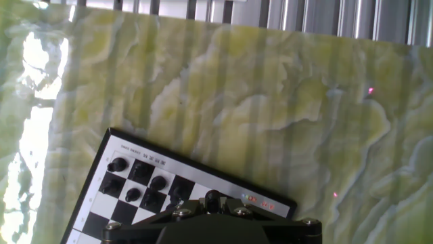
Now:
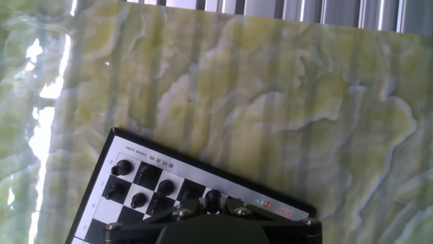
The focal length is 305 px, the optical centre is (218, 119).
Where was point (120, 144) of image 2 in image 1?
[116, 143]
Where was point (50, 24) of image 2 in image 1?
[50, 31]
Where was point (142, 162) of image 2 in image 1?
[136, 159]
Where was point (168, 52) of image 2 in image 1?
[161, 58]
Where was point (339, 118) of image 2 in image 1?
[318, 119]
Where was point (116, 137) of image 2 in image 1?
[111, 136]
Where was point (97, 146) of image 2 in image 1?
[94, 144]
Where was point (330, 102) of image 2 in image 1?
[310, 104]
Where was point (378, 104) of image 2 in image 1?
[355, 106]
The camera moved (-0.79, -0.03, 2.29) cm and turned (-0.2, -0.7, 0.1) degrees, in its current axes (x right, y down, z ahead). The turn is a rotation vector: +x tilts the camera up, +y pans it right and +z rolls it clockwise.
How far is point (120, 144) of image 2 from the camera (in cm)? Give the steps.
In image 1: (116, 143)
Lens distortion: small
Corrected for the turn = (116, 143) rotated by (0.2, 0.7, -0.1) degrees = (120, 142)
Parallax in y = 142 − 144 = -2 px, too small to triangulate
Depth by eye ≈ 28.1 cm
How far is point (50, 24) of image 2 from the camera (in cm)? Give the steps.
In image 1: (50, 31)
Lens distortion: small
Corrected for the turn = (50, 31) rotated by (0.2, 0.7, -0.1) degrees = (55, 31)
Parallax in y = 31 − 24 = 7 px, too small to triangulate
Depth by eye ≈ 29.8 cm
